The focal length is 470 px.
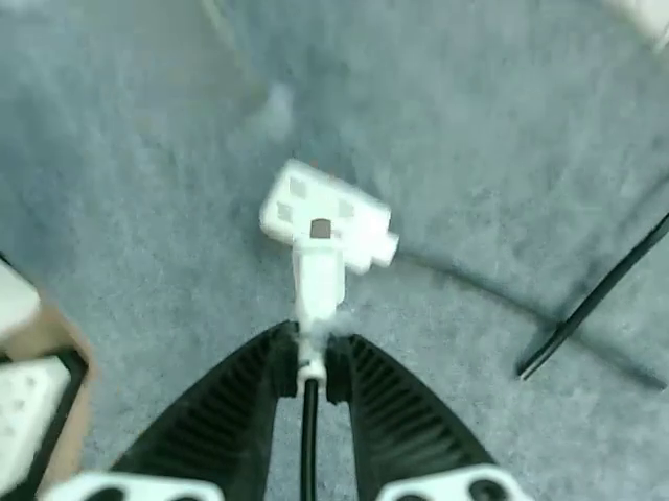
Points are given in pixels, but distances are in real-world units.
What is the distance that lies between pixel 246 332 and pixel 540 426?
0.13 metres

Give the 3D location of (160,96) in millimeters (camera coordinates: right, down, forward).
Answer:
(-83, -70, 212)

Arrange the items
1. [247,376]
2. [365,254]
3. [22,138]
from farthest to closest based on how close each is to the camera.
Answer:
[22,138] → [365,254] → [247,376]

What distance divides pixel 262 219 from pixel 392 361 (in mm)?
95

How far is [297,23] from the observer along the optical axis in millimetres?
216

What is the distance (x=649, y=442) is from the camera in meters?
0.20

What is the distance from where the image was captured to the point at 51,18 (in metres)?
0.21

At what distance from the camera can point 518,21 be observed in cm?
21.8

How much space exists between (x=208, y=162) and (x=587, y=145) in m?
0.17

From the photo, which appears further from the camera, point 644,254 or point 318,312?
point 644,254

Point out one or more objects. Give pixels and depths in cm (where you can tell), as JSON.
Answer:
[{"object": "held plug", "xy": [316, 273], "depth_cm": 13.2}, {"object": "white socket", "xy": [325, 213]}]

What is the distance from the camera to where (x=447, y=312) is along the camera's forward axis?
204mm

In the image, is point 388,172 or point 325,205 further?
point 388,172

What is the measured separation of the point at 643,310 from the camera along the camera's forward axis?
0.671 feet

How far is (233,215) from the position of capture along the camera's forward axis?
8.15 inches

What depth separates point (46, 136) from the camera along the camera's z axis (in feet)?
0.69

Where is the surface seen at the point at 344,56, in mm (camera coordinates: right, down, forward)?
(-1, -88, 215)

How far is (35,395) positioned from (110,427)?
0.104 feet
